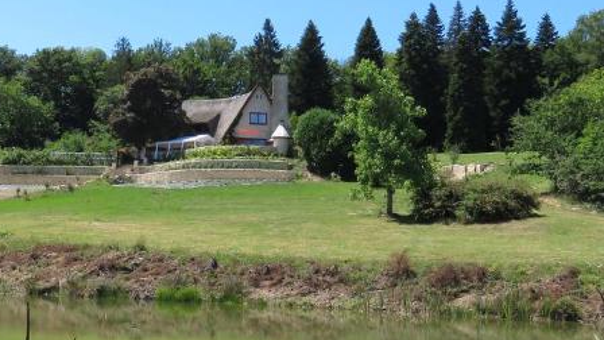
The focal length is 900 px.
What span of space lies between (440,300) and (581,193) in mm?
15187

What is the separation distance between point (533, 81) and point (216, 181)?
29099 mm

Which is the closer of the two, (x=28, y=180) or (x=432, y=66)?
(x=28, y=180)

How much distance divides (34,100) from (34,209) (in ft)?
132

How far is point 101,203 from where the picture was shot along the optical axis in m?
41.4

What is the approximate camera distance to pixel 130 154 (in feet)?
210

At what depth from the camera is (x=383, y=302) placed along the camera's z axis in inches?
918

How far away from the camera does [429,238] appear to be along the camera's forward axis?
2992cm

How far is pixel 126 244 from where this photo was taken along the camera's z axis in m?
28.2

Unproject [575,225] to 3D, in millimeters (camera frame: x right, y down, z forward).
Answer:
(9336, 1927, 31060)

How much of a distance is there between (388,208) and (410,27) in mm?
35602

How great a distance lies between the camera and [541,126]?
40.6 m

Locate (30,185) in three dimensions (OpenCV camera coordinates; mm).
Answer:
(-15122, 871, 49838)

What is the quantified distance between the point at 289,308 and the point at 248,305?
3.87 feet

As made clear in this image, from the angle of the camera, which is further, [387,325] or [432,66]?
[432,66]

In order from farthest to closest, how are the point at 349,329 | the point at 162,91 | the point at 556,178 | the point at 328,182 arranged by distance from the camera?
1. the point at 162,91
2. the point at 328,182
3. the point at 556,178
4. the point at 349,329

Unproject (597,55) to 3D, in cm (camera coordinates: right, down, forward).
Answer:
(2411, -925, 7455)

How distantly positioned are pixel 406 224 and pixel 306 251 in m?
7.23

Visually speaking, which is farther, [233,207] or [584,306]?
[233,207]

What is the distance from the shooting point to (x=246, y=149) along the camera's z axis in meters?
53.1

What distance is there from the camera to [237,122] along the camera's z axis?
226 ft

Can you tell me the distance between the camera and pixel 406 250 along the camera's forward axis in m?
26.2

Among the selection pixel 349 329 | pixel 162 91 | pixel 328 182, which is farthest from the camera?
pixel 162 91
